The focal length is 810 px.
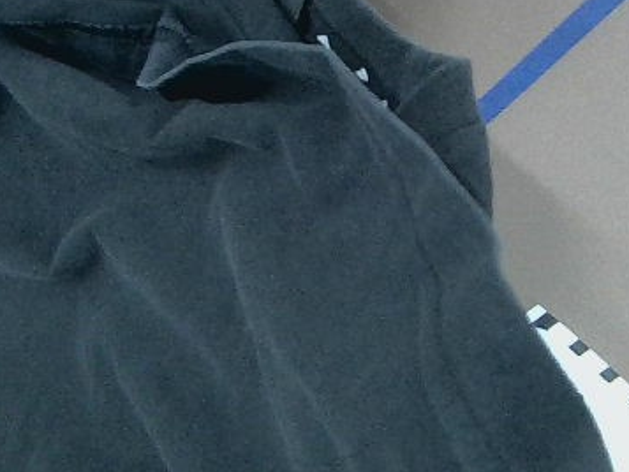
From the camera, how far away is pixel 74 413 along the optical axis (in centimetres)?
35.1

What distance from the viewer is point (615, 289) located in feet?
1.121

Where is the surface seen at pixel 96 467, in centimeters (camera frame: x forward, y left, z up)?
(33.8, 8.7, -9.2)

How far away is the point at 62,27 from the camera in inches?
12.08

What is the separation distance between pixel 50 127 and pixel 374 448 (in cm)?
19.3

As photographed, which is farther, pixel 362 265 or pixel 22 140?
pixel 22 140

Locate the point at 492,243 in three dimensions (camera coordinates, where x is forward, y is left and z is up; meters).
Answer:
(0.196, -0.043, -0.002)

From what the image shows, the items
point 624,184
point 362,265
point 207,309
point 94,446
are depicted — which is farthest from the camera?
point 94,446

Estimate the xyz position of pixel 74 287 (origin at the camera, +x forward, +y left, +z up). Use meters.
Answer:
(0.346, 0.099, -0.021)

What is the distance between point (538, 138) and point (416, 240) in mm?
133

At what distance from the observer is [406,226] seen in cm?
21.1

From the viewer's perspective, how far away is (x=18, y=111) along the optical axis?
32.7 cm

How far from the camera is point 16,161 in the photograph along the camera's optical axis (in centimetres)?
33.5

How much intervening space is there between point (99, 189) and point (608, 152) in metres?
0.202

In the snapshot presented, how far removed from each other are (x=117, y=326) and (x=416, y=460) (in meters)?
0.177

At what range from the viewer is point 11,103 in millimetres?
327

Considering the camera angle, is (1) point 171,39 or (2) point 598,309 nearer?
(1) point 171,39

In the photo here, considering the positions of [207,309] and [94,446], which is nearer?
[207,309]

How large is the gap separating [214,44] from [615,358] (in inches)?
8.60

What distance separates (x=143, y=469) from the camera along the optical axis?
1.067 ft

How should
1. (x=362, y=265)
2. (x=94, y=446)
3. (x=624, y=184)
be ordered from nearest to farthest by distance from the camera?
(x=362, y=265)
(x=624, y=184)
(x=94, y=446)

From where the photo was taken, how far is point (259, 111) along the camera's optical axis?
0.267 meters

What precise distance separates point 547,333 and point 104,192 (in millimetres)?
197
